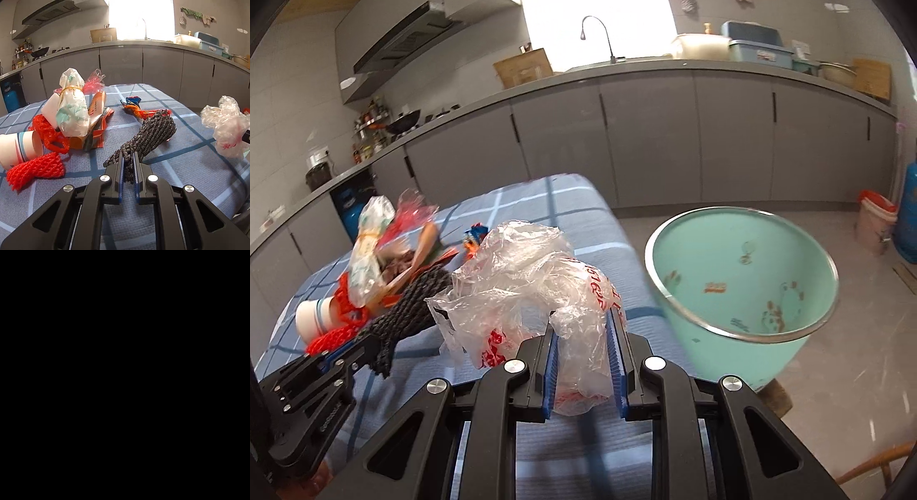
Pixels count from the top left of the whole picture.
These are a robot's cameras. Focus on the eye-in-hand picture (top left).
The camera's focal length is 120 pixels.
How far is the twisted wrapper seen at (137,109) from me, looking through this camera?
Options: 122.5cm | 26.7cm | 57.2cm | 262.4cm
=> 26.7cm
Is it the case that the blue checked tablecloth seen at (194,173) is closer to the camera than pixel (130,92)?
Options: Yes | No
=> Yes
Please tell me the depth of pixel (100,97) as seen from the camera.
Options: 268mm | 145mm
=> 268mm
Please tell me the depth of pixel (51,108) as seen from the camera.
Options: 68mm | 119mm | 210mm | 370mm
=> 210mm
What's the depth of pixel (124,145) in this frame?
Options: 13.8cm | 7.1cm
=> 13.8cm
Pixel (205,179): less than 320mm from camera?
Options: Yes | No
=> Yes
